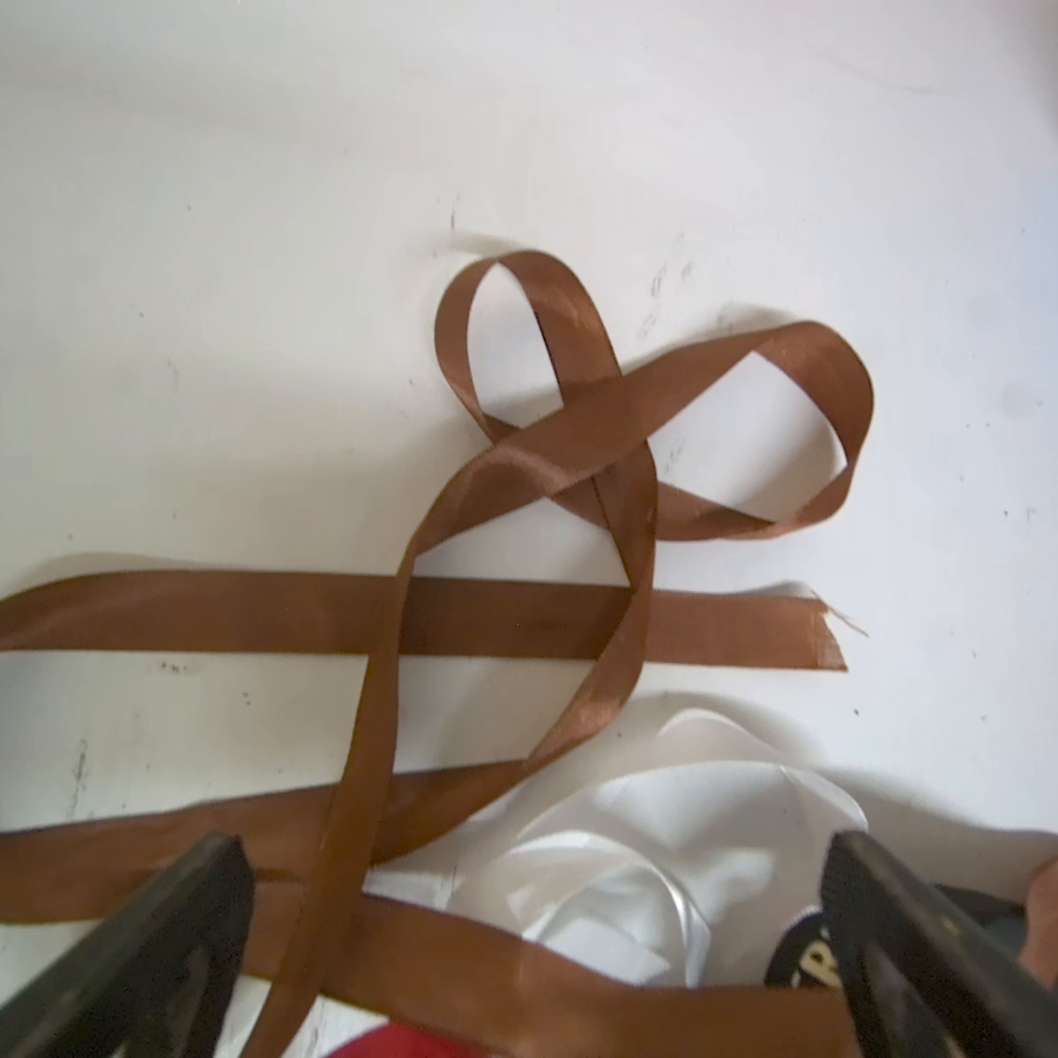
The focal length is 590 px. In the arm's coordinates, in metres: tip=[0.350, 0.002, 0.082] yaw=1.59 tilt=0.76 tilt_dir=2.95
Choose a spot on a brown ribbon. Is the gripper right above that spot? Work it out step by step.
Brown ribbon: at (419, 964)
Going straight down, the gripper lands at: (489, 797)
Gap right in the picture: about -0.018 m
Gap up in the picture: about -0.035 m
Picture right, in the arm's axes = (cos(yaw), sin(yaw)) = (cos(1.59), sin(1.59)) = (-0.019, 1.000)
Picture up, in the arm's axes = (-sin(yaw), cos(yaw)) = (-1.000, -0.019)
Move = gap right * picture right + gap up * picture up = -0.018 * (-0.019, 1.000) + (-0.035) * (-1.000, -0.019) = (0.035, -0.017) m
Target = tip + move = (0.350, 0.002) + (0.035, -0.017) = (0.385, -0.015) m
Distance to move = sqrt(0.035^2 + (-0.017)^2) = 0.039 m
Lined up (within 0.02 m)? 0.039 >= 0.02, so no
